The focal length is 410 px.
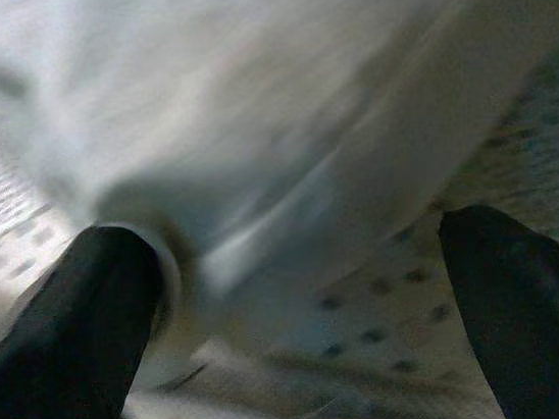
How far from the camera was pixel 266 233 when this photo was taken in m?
0.075

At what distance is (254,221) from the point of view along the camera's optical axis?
0.245 feet

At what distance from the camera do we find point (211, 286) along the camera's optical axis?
0.080 meters

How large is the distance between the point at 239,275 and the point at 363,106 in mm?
39

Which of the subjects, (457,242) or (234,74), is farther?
(457,242)

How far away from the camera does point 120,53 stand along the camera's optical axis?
0.073 m

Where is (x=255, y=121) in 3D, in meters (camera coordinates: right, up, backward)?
(-0.004, 0.015, -0.069)

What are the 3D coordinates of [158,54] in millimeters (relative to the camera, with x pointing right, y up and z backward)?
(-21, 27, -72)

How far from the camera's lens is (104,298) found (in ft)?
0.217

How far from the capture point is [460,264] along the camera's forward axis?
3.58 inches

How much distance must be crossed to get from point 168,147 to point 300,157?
0.024m

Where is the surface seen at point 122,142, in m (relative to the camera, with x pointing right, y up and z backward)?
(-0.029, 0.013, -0.077)

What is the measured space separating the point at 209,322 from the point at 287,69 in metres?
0.054

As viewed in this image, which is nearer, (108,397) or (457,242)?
(108,397)

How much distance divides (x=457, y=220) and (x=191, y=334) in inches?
2.46

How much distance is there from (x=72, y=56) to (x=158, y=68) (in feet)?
0.054

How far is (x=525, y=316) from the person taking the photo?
0.228 ft

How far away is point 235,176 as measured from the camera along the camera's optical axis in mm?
72

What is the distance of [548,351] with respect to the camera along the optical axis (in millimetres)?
65
